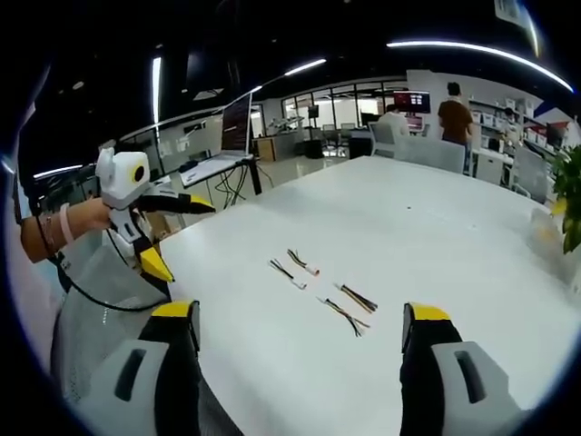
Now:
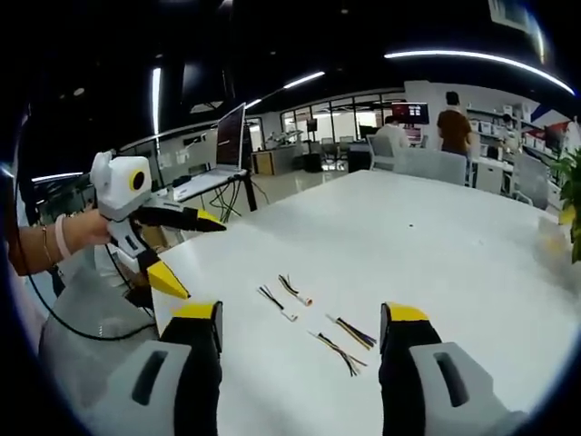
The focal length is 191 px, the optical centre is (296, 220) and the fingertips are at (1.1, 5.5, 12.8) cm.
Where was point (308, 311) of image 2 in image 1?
[315, 280]
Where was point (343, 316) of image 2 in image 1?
[346, 284]
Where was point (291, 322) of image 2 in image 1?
[301, 289]
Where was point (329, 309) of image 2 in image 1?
[335, 278]
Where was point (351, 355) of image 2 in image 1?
[356, 318]
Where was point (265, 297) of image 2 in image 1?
[276, 269]
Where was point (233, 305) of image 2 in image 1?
[245, 277]
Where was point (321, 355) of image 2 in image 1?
[328, 318]
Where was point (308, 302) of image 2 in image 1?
[315, 272]
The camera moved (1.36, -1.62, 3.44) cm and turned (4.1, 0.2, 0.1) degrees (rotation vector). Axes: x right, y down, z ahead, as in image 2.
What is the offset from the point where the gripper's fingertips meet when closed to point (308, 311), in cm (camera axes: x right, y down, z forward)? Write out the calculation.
Match in image 1: (315, 280)
Lens distortion: too large to triangulate
Depth by eye ~ 27.2 cm
Right of the camera ~ 1.8 cm
Down from the camera ~ 14.0 cm
Offset = (right, down, depth) - fingertips = (1.8, 14.0, 27.2) - (1.1, 5.5, 12.8) = (0.7, 8.5, 14.4) cm
If I closed now, would that point be between the fingertips? no
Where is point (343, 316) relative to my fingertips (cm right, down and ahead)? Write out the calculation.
Match in image 1: (346, 284)
Lens distortion: too large to triangulate
Depth by eye ~ 25.1 cm
Right of the camera ~ 6.9 cm
Down from the camera ~ 14.2 cm
Offset = (right, down, depth) - fingertips = (6.9, 14.2, 25.1) - (1.1, 5.5, 12.8) = (5.8, 8.7, 12.3) cm
If I closed now, would that point be between the fingertips? no
